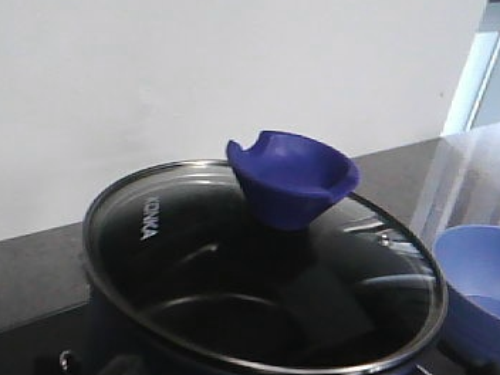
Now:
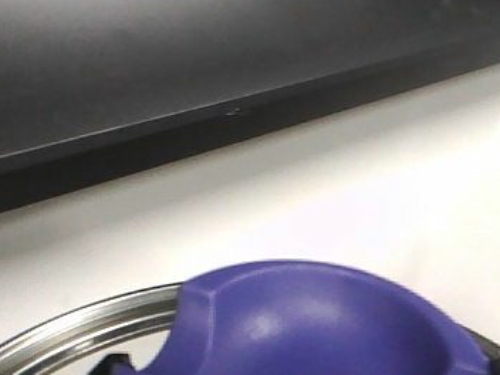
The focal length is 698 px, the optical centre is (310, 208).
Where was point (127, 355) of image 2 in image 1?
moved
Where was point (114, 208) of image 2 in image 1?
out of view
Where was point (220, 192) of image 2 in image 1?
out of view
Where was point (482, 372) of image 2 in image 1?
on the gripper
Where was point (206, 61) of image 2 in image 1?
out of view
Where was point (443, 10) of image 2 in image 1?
out of view
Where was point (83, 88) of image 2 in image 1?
out of view
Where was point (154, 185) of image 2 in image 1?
out of view
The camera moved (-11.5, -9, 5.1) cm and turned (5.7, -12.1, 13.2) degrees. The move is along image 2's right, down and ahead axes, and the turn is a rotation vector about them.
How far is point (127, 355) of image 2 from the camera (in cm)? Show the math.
In image 1: it moved, so can't triangulate
Depth: about 11.1 cm
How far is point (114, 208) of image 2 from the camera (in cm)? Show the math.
In image 1: out of view, so can't triangulate
Depth: about 34.2 cm
